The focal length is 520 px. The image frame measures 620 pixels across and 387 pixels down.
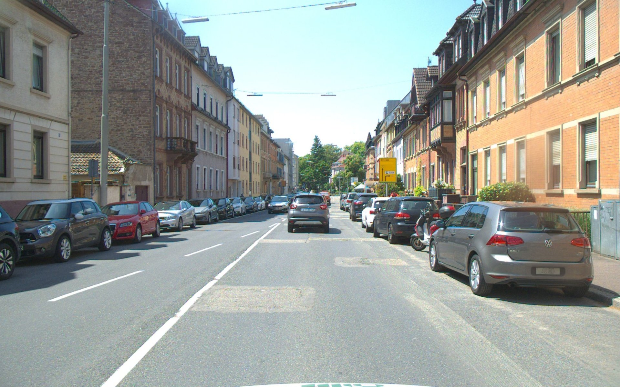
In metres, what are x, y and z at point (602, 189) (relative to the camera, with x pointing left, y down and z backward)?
(-7.83, -0.03, -14.21)

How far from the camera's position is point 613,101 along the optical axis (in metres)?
13.6

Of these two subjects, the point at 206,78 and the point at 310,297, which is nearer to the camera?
the point at 310,297

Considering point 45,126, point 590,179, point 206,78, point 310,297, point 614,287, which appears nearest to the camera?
point 310,297

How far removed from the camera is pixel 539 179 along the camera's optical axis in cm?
1874

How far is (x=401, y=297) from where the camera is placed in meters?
8.21

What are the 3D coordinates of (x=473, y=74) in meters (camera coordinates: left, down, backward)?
(-8.38, -5.85, -27.57)

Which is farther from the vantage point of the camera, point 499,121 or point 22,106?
point 499,121

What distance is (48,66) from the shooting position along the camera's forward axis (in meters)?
20.6

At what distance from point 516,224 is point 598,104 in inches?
295

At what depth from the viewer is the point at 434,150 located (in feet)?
116

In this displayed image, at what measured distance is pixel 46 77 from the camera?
20.6 metres

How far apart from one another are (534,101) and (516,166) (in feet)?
10.3

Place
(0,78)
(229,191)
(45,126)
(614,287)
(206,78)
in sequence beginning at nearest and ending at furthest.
(614,287), (0,78), (45,126), (206,78), (229,191)

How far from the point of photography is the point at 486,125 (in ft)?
83.0

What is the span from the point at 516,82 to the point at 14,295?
62.1 feet

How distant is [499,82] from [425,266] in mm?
14202

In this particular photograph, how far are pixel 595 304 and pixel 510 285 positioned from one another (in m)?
1.47

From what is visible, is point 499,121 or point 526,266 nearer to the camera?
point 526,266

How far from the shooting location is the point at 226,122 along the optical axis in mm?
54817

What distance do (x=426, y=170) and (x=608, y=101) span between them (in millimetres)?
28222

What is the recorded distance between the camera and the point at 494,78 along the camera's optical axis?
24.0m

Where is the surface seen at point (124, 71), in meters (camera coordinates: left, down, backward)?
(11.83, -7.05, -32.42)
